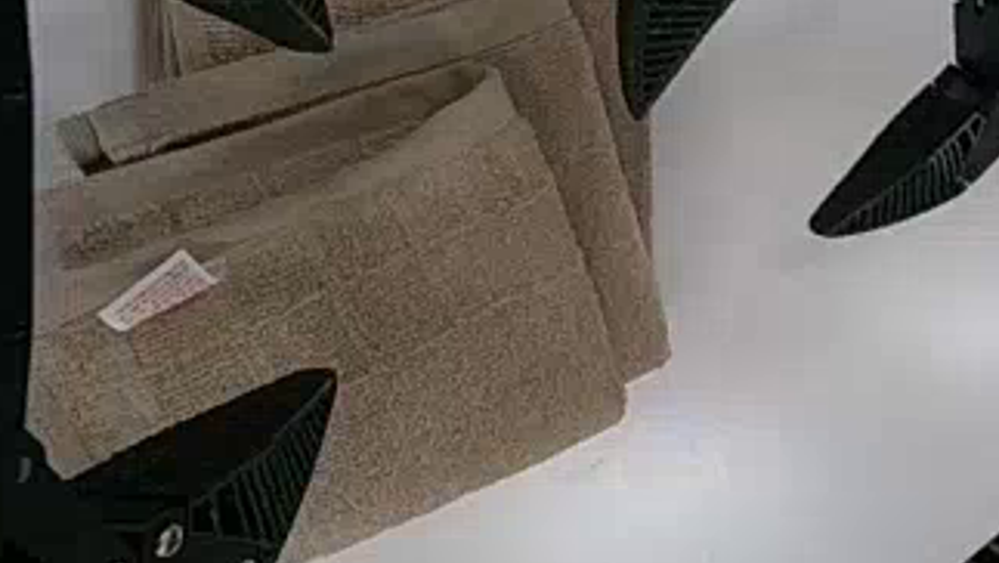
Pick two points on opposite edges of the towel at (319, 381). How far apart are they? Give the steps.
Physical span ≈ 14.0 cm
Edge pixels: (237, 133), (370, 532)
Span in pixels = √((370 − 237)² + (532 − 133)²) = 421 px
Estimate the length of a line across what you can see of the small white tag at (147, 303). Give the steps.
Physical span ≈ 2.9 cm
Edge pixels: (114, 330), (200, 264)
Span in pixels = √((200 − 114)² + (330 − 264)²) = 108 px
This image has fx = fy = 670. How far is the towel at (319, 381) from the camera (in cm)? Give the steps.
Depth = focal length × physical span / span in pixels = 670 × 14.0 / 421 = 22.3 cm
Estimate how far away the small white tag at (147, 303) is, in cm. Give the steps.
Depth = focal length × physical span / span in pixels = 670 × 2.9 / 108 = 18.0 cm
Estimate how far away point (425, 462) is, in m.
0.232
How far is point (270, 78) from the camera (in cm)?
21.3
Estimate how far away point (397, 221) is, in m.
0.221
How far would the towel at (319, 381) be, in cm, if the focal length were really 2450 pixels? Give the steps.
Depth = focal length × physical span / span in pixels = 2450 × 14.0 / 421 = 81.5 cm
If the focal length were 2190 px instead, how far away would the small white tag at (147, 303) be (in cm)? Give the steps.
Depth = focal length × physical span / span in pixels = 2190 × 2.9 / 108 = 58.8 cm
